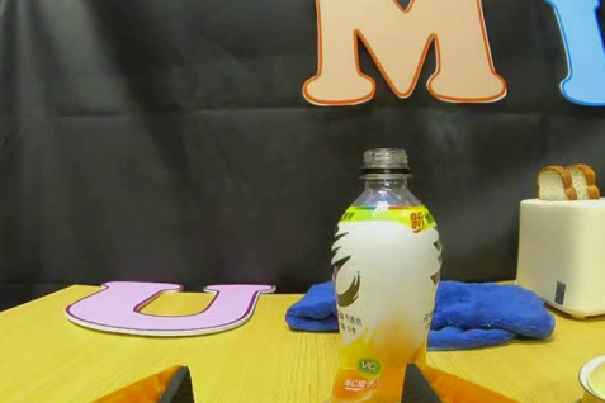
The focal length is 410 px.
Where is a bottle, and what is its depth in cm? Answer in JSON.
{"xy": [383, 252], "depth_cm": 22.8}
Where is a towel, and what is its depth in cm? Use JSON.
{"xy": [485, 312], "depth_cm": 43.4}
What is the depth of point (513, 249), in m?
0.68
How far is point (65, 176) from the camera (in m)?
0.73
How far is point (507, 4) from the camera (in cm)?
64.2
